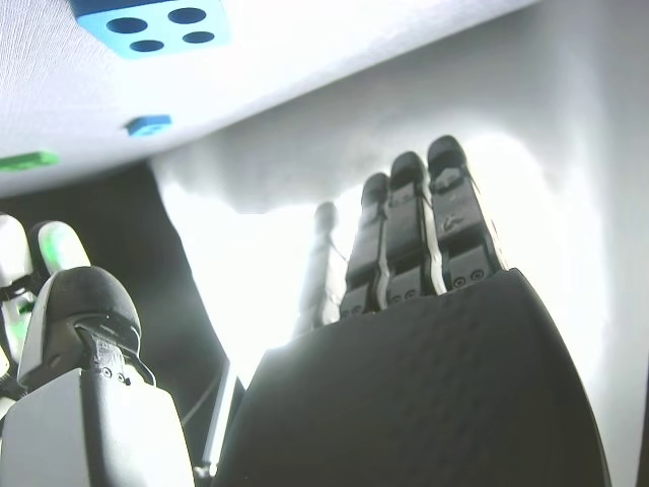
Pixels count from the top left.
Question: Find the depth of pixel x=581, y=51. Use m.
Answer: 0.201m.

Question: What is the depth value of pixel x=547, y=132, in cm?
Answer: 23.8cm.

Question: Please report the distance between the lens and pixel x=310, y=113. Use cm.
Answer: 33.8cm.

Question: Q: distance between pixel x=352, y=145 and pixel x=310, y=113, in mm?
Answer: 54mm.

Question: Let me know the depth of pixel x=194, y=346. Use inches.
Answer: 26.5in.

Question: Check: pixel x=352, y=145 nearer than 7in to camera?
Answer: No.

